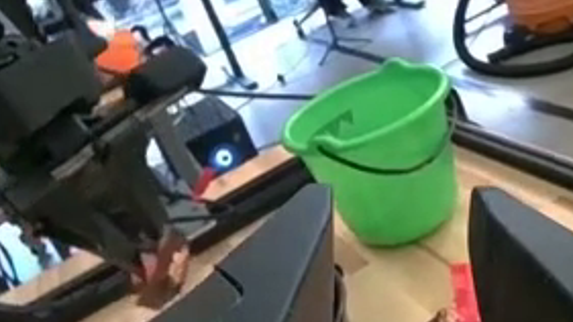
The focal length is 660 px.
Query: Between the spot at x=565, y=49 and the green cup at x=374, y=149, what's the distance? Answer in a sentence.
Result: A straight line from the spot at x=565, y=49 to the green cup at x=374, y=149 would be 3.01 m long.
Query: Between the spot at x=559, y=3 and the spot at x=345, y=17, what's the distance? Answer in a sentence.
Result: A straight line from the spot at x=559, y=3 to the spot at x=345, y=17 would be 2.11 m long.
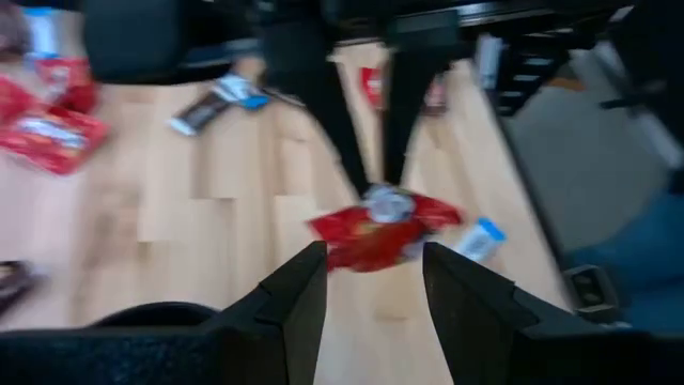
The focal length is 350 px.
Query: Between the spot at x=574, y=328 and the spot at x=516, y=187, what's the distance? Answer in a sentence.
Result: A straight line from the spot at x=574, y=328 to the spot at x=516, y=187 would be 0.44 m long.
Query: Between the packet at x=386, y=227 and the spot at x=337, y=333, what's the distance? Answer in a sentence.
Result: A straight line from the packet at x=386, y=227 to the spot at x=337, y=333 would be 0.23 m long.
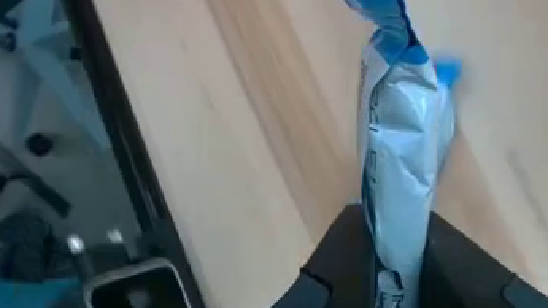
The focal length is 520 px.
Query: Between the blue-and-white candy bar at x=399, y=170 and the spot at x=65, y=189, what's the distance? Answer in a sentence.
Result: A straight line from the blue-and-white candy bar at x=399, y=170 to the spot at x=65, y=189 would be 1.68 m long.
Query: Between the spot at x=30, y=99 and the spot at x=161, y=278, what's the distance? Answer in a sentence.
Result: A straight line from the spot at x=30, y=99 to the spot at x=161, y=278 would be 1.65 m long.
